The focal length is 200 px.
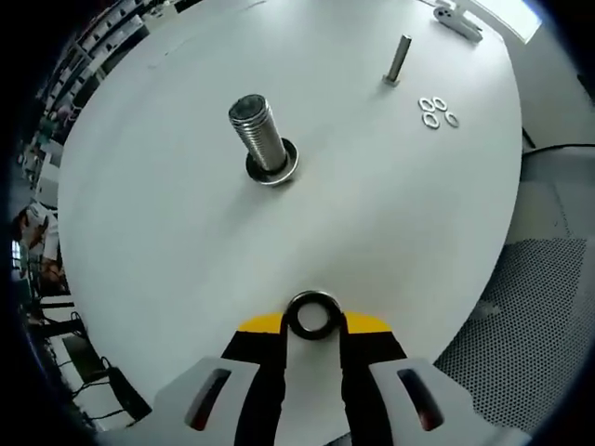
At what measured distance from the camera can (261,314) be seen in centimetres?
12.7

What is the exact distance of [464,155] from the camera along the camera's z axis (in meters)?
0.136

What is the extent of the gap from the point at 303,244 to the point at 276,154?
61mm

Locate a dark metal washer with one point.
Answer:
(313, 315)

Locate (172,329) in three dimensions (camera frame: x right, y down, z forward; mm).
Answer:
(-123, 92, 126)

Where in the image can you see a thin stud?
[398,58]

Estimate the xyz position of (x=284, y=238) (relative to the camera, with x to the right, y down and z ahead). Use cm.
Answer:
(-1.7, 0.8, 13.3)

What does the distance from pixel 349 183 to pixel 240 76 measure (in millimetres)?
168

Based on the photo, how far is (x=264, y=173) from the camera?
0.404 ft

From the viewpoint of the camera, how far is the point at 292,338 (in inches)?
4.86

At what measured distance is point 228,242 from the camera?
13.4cm

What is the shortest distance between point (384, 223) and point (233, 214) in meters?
0.108

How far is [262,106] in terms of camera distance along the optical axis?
7.2 cm

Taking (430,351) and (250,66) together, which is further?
(250,66)

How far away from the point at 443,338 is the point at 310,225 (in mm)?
148

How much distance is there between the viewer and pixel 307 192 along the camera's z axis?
13.6cm

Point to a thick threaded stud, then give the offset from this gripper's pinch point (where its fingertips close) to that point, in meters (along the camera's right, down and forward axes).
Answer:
(258, 132), offset (-0.021, -0.093, -0.044)

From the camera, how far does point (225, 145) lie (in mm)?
144

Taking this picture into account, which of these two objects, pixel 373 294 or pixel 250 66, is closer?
pixel 373 294

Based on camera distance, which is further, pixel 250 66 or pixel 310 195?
pixel 250 66
